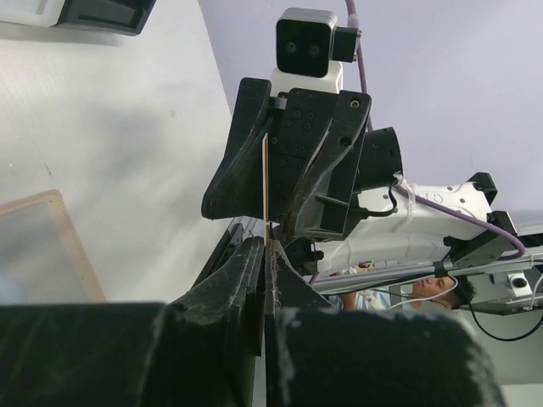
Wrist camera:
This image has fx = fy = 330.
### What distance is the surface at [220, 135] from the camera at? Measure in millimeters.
625 mm

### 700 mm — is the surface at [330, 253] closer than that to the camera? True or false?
true

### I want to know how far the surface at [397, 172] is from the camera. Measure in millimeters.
307 mm

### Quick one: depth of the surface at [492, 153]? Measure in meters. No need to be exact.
0.73 m

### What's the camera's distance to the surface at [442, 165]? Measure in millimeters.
754 mm

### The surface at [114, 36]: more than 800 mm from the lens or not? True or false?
false

